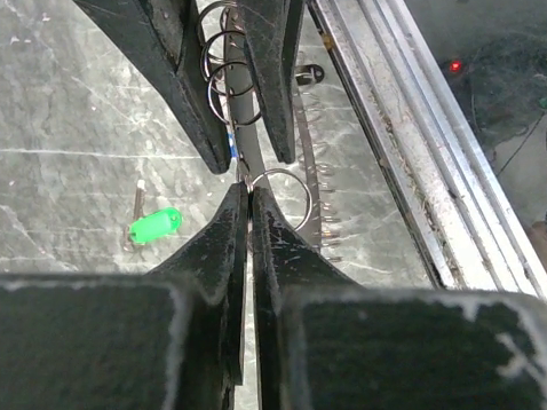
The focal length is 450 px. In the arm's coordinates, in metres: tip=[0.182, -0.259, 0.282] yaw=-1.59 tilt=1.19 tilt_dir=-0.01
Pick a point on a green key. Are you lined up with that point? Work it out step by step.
Green key: pixel (164, 221)
Where the gripper would land if lowered vertically: (275, 257)
Offset right in the picture ≈ -0.104 m
Offset up in the picture ≈ 0.032 m
Picture right, in the arm's axes = (cos(yaw), sin(yaw)) = (cos(-1.59), sin(-1.59)) = (-0.019, -1.000)
Picture up, in the arm's axes = (-sin(yaw), cos(yaw)) = (1.000, -0.019)
Move = offset right × picture right + offset up × picture up = -0.104 × (-0.019, -1.000) + 0.032 × (1.000, -0.019) = (0.034, 0.103) m
Target = tip + move = (0.182, -0.259) + (0.034, 0.103) = (0.216, -0.156) m
Distance to move = √(0.034² + 0.103²) = 0.108 m
Lined up (within 0.02 m)? 0.108 ≥ 0.02, so no
